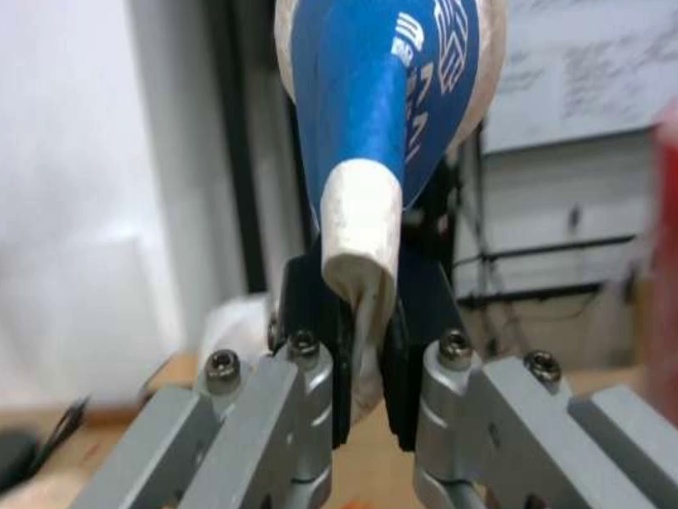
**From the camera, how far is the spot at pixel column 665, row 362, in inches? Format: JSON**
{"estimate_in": 8.6}

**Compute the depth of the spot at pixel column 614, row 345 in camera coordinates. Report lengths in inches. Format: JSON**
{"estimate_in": 84.2}

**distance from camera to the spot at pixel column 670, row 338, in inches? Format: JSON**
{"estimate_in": 8.2}

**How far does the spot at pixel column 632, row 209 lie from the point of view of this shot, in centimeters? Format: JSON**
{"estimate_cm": 247.5}

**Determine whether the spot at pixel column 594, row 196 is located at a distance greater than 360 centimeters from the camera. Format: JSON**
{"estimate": false}

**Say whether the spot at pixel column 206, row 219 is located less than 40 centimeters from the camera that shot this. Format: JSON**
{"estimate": false}

